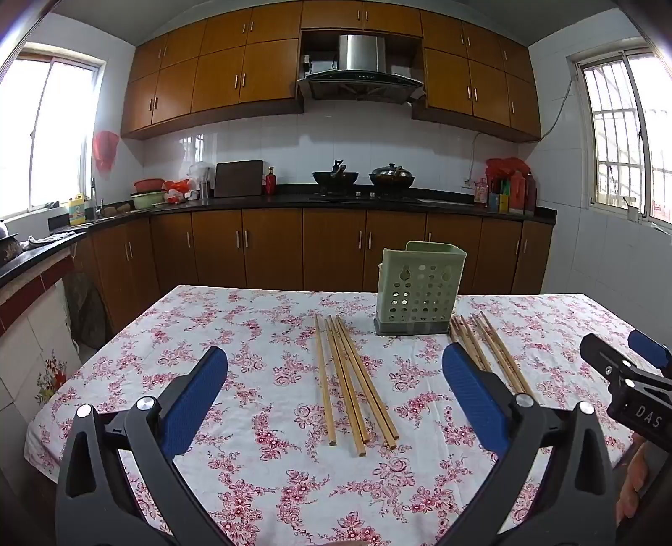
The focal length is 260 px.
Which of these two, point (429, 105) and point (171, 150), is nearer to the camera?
point (429, 105)

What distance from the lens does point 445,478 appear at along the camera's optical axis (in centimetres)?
15.8

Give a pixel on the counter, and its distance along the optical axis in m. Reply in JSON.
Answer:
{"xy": [256, 203], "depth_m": 1.439}

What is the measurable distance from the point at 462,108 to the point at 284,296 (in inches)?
70.22

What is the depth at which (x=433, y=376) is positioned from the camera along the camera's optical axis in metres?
0.295

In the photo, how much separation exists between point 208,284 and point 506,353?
5.528 ft

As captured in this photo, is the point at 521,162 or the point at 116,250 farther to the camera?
the point at 521,162

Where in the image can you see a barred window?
(626, 139)

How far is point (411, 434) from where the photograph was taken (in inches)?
8.37

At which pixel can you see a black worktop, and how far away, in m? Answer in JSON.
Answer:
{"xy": [378, 202], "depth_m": 1.453}

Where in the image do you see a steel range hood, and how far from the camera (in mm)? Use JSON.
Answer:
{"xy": [361, 67], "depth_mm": 1359}

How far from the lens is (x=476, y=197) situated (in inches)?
73.53

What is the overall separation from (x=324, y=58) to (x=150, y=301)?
7.462ft

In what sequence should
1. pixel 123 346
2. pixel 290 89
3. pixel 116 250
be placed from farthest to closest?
pixel 290 89 > pixel 116 250 > pixel 123 346

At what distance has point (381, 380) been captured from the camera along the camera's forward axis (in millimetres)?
295

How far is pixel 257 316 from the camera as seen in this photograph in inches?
17.10

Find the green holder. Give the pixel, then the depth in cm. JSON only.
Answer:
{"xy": [420, 290], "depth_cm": 36.8}

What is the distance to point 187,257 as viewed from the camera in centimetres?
152.0

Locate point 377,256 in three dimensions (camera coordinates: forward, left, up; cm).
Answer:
(152.9, -25.0, 9.8)

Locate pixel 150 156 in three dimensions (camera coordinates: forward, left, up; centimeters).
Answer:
(178.8, 173.7, 109.3)

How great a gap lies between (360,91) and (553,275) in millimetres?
1969

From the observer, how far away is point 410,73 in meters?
1.587
